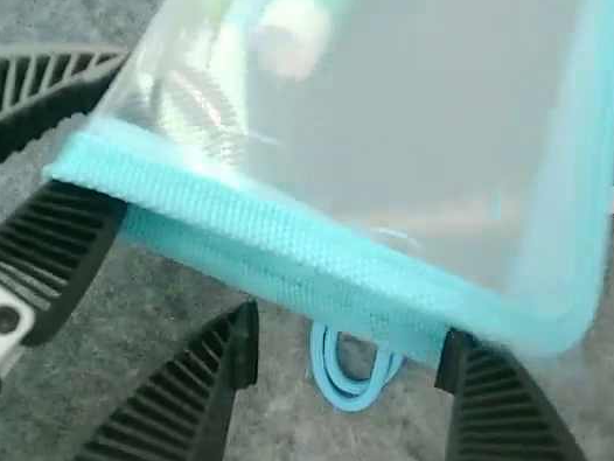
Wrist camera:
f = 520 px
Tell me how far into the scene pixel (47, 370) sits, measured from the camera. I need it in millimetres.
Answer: I'd say 222 millimetres.
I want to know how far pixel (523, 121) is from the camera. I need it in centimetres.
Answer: Estimated at 20.2 centimetres.
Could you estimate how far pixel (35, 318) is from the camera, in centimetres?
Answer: Its depth is about 10.2 centimetres.
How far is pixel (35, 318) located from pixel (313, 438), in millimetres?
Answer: Somewhere around 160 millimetres.
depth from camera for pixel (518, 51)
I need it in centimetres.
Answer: Looks like 20.7 centimetres.
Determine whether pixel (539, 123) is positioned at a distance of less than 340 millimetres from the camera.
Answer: yes
